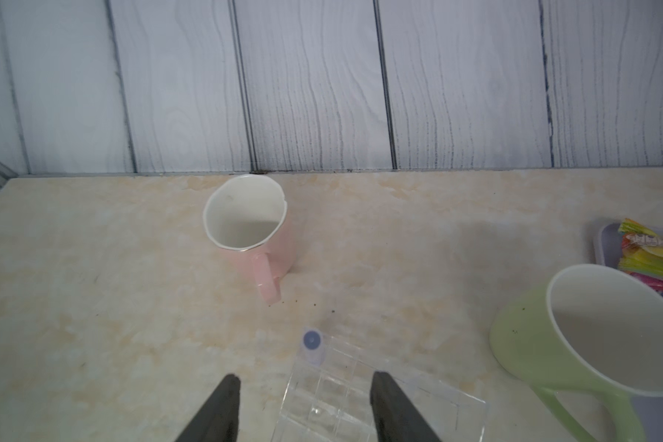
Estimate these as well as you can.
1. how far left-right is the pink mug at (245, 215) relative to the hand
6.7 cm to the left.
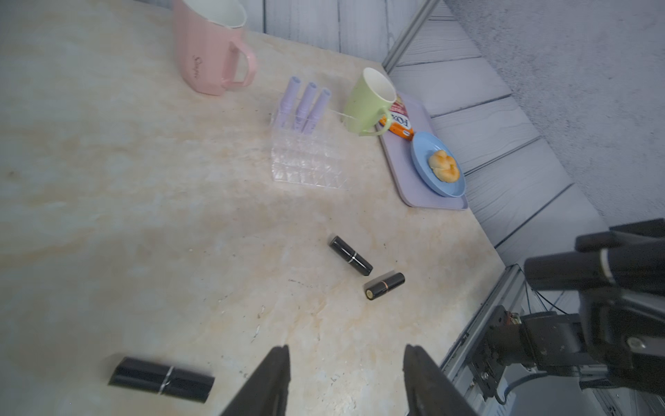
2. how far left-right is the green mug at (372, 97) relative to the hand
6.3 cm to the right.
